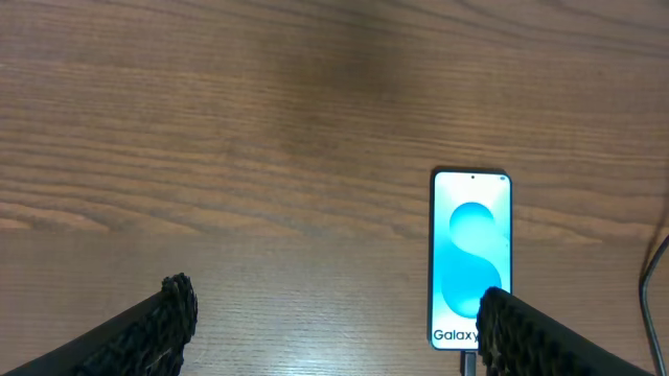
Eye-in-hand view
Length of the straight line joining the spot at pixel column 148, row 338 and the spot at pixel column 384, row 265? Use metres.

0.241 m

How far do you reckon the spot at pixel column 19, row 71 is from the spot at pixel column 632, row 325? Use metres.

0.595 m

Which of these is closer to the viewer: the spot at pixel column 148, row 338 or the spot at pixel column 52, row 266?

the spot at pixel column 148, row 338

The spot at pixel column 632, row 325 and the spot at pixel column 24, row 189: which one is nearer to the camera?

the spot at pixel column 24, row 189

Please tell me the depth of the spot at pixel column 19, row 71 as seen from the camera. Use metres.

0.283 m

